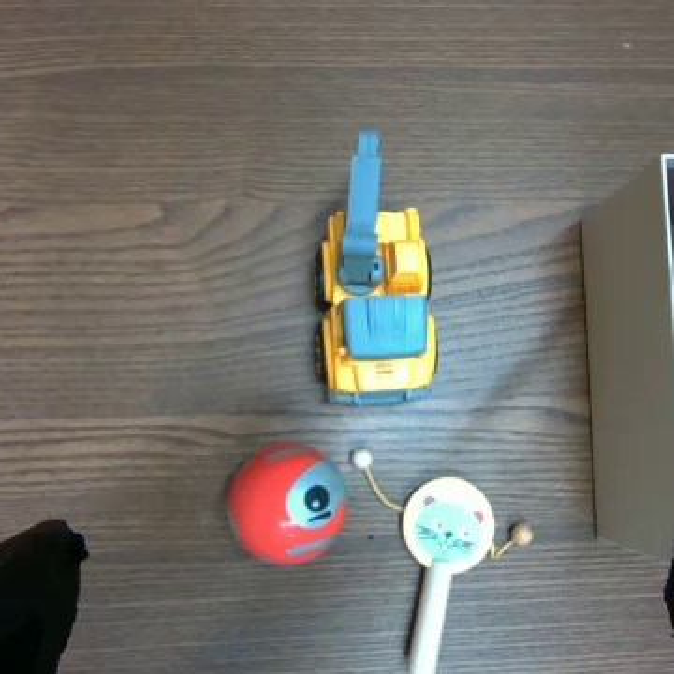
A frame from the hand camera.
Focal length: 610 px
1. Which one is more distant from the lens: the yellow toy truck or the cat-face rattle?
the cat-face rattle
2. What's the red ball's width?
55 millimeters
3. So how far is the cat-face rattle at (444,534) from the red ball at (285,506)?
98 millimeters
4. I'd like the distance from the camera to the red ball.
277 millimeters
